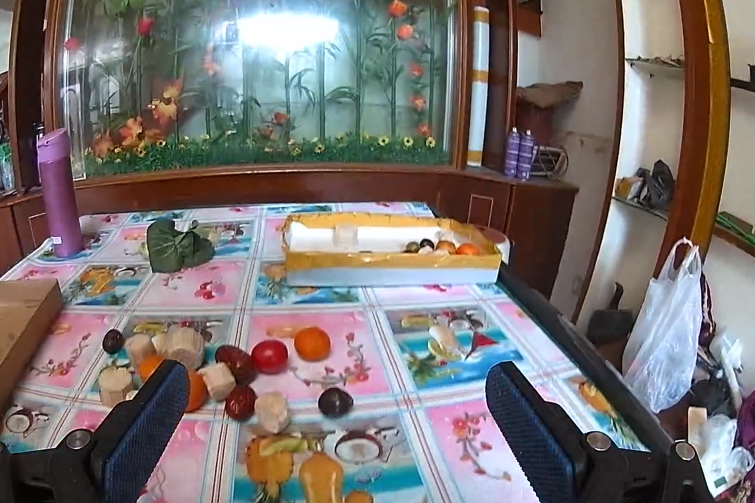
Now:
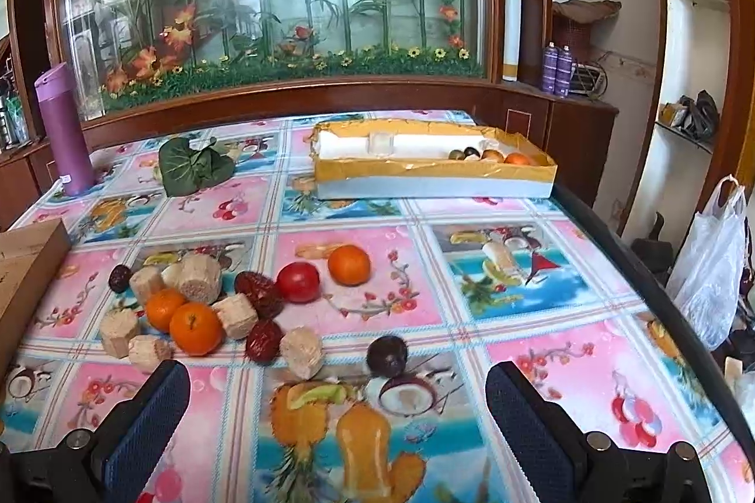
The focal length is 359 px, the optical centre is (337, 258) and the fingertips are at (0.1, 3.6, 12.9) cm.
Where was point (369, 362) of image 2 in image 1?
[327, 420]
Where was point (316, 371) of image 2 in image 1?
[283, 427]
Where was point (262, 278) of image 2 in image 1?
[239, 351]
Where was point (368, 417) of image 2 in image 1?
[326, 463]
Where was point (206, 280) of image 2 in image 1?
[193, 350]
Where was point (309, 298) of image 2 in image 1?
[278, 370]
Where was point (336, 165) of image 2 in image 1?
[303, 257]
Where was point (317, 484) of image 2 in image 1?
out of view
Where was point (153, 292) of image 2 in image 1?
[145, 356]
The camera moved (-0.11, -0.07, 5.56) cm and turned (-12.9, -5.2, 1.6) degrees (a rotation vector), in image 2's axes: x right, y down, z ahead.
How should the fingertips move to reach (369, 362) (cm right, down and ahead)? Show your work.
Match in image 1: (327, 420)
Lens distortion: too large to triangulate
Estimated depth ≈ 20.6 cm
Right of the camera ≈ 1.9 cm
Down from the camera ≈ 6.2 cm
From the fingertips = (right, down, depth) - fingertips = (1.9, 6.2, 20.6) - (0.1, 3.6, 12.9) = (1.8, 2.6, 7.7) cm
Would the fingertips close on that exact spot? no
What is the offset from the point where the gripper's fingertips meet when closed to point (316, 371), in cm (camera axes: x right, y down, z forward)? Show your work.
Match in image 1: (283, 427)
Lens distortion: too large to triangulate
Estimated depth ≈ 20.4 cm
Right of the camera ≈ -1.2 cm
Down from the camera ≈ 6.6 cm
From the fingertips = (right, down, depth) - fingertips = (-1.2, 6.6, 20.4) - (0.1, 3.6, 12.9) = (-1.3, 3.0, 7.5) cm
Would the fingertips close on that exact spot? no
